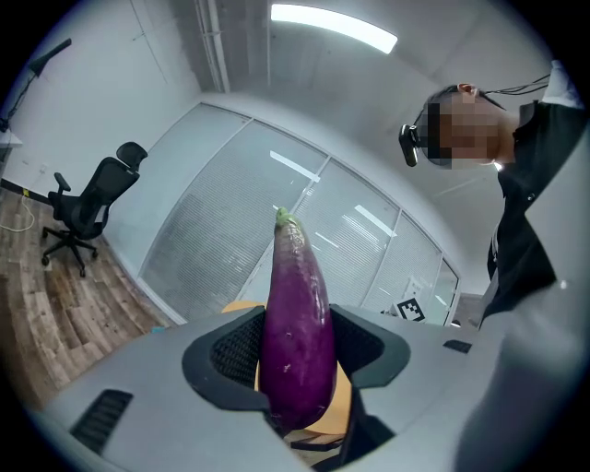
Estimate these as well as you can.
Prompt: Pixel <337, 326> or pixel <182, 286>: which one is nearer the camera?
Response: pixel <337, 326>

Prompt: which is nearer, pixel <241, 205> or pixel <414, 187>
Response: pixel <241, 205>

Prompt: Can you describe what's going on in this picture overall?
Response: A gripper with dark, textured jaws is holding a vegetable upright in a room with white walls and frosted glass panels. A person with a device strapped to their head leans in from the right, their face pixelated. An empty office chair stands on a wood-look floor to the left.

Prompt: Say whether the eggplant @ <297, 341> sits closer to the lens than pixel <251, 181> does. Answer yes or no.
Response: Yes.

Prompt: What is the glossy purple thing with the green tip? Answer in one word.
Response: Eggplant

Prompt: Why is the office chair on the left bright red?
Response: It isn't red; it's black.

